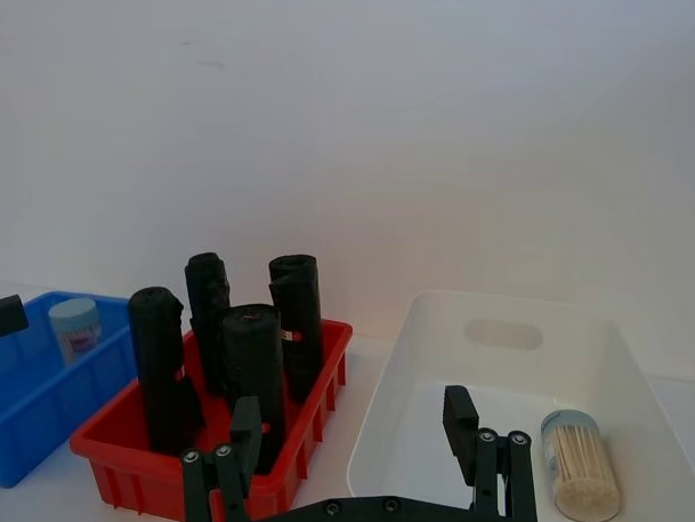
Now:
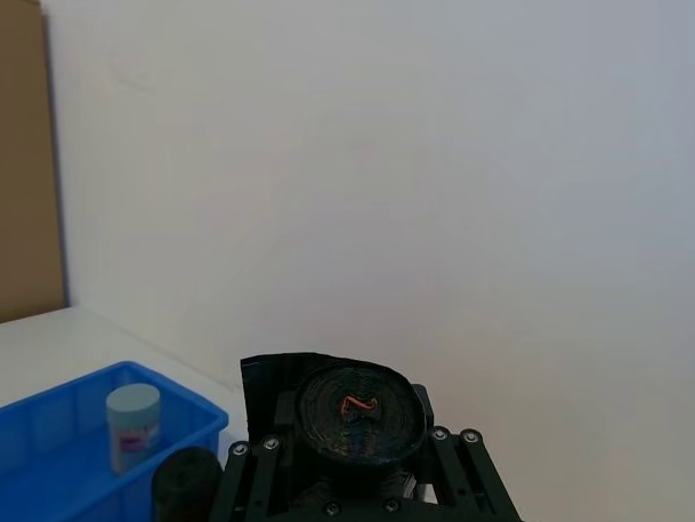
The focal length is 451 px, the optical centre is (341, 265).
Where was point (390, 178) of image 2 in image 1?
[248, 87]
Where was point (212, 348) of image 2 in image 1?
[125, 273]
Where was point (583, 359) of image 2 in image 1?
[408, 192]
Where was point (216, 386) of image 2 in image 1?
hidden
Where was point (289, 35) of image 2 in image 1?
out of view
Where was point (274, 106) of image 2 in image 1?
[134, 40]
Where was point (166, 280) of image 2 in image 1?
[62, 224]
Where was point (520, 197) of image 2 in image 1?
[345, 84]
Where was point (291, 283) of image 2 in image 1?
[185, 194]
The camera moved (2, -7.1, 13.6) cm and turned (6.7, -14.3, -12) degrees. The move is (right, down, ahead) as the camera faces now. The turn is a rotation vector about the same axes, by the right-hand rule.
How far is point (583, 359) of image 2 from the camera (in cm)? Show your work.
Same point in image 1: (408, 192)
Lens distortion: small
With the camera's turn undone = (408, 192) rotated by (-6.7, 14.3, 12) degrees = (537, 271)
Parallax in y = 271 − 359 = -88 px
Pixels from centre = 271 − 265 = 6 px
Depth = (focal length × move down − pixels from centre × move ahead) / parallax = (451 × (-7.1) − 6 × 13.6) / (-88) = (-3202.1 − 81.6) / (-88) = -3283.7 / (-88) = 37.3 cm
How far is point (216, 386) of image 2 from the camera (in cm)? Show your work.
Same point in image 1: hidden, so can't triangulate
Depth by eye ≈ 63.6 cm
